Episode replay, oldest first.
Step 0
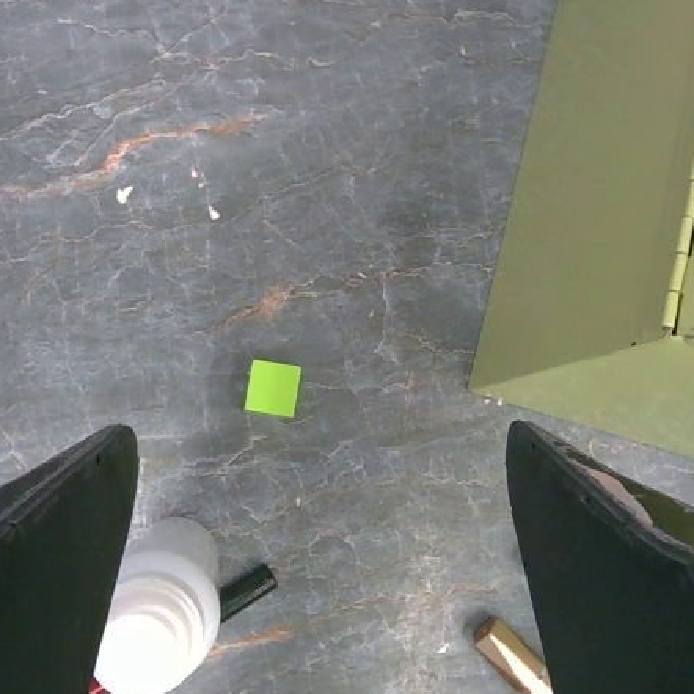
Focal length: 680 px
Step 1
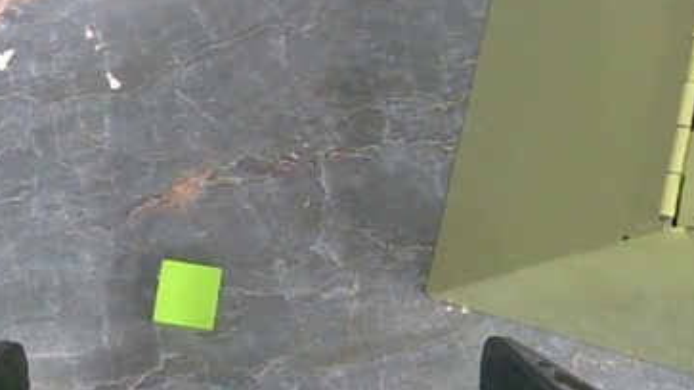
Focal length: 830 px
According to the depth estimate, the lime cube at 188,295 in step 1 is 328 millimetres from the camera.
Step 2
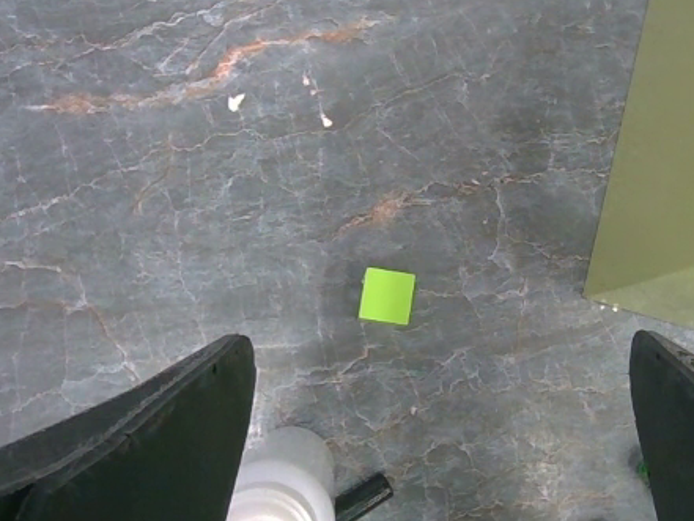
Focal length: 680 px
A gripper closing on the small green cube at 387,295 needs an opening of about 26 millimetres.
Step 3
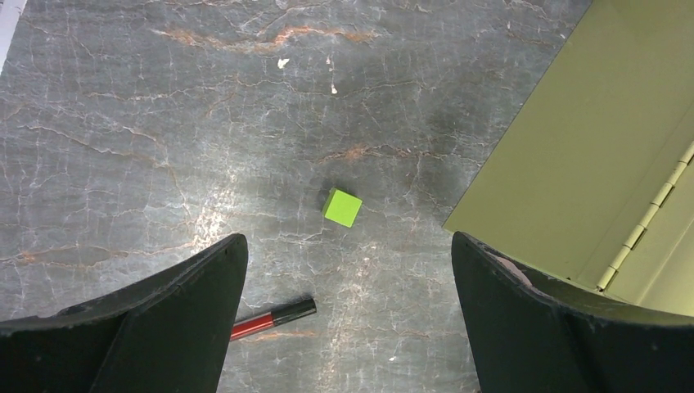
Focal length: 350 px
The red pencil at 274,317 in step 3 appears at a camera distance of 305 millimetres.
